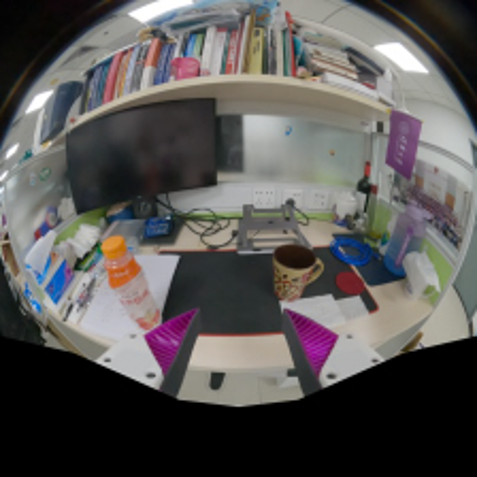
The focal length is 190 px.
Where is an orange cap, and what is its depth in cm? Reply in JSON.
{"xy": [113, 248], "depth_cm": 22.2}
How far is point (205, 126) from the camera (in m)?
0.517
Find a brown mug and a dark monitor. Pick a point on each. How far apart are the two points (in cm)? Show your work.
Brown mug: pixel (294, 258), depth ≈ 39.7 cm
Dark monitor: pixel (147, 152), depth ≈ 49.6 cm
Offset in the image plane ≈ 52.2 cm
Depth offset = 49.6 - 39.7 = 9.9 cm
Total distance = √(offset in the image plane² + depth offset²) = √(52.2² + 9.9²) = 53.1 cm
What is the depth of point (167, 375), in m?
0.061
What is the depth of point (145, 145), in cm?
48.2
